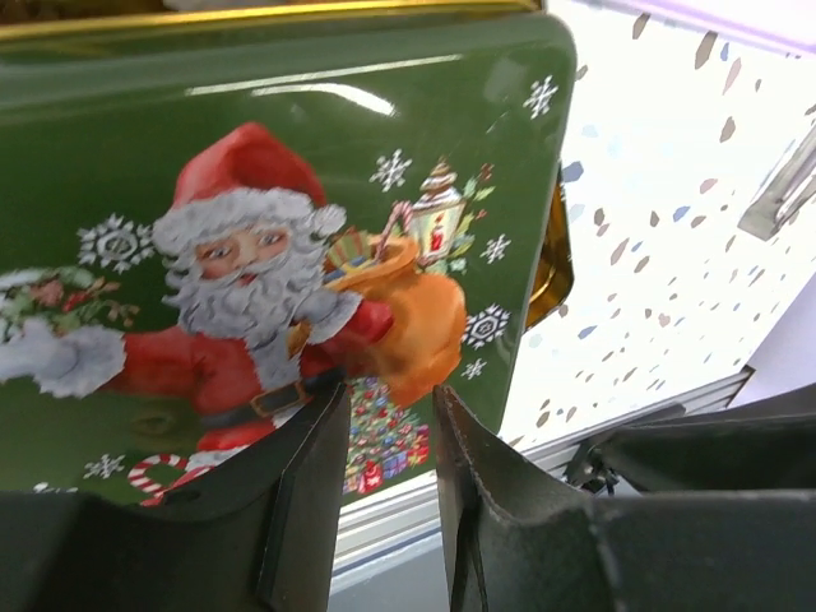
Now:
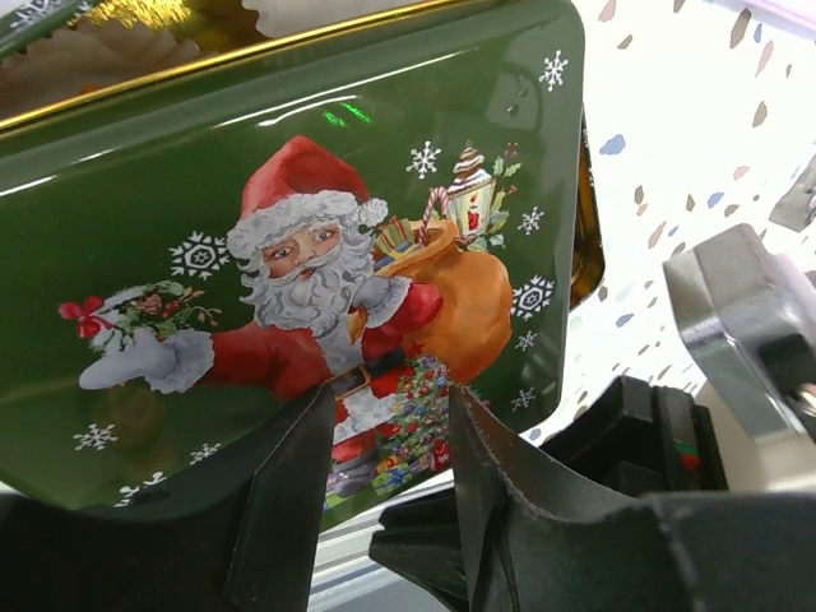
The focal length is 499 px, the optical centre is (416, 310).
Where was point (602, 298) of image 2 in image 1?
[563, 315]
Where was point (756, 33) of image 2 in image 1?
[723, 52]
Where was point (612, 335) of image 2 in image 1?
[574, 347]
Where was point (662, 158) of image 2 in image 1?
[624, 179]
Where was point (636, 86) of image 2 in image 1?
[595, 112]
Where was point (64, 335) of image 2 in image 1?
out of view
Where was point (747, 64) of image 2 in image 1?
[714, 82]
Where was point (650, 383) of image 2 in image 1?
[615, 385]
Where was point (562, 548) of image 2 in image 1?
on the gripper
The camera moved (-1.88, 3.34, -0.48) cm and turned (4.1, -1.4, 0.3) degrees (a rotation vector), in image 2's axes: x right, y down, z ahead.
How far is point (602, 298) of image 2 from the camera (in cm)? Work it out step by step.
Same point in image 1: (563, 315)
Lens distortion: small
Corrected for the turn = (563, 315) rotated by (-4.1, 1.4, -0.3) degrees = (577, 350)
Disparity in y = 350 − 298 = 52 px
Pixels from centre = 350 − 310 = 40 px
Depth = (focal length × move down − pixels from centre × move ahead) / disparity = (499 × 3.34 − 40 × (-0.48)) / 52 = (1666.66 − (-19.2)) / 52 = 1685.86 / 52 = 32.4 cm
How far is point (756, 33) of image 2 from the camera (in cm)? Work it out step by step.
Same point in image 1: (723, 52)
Lens distortion: small
Corrected for the turn = (723, 52) rotated by (-4.1, 1.4, -0.3) degrees = (728, 91)
Disparity in y = 91 − 33 = 58 px
Pixels from centre = 91 − 310 = -219 px
Depth = (focal length × move down − pixels from centre × move ahead) / disparity = (499 × 3.34 − (-219) × (-0.48)) / 58 = (1666.66 − 105.12) / 58 = 1561.54 / 58 = 26.9 cm
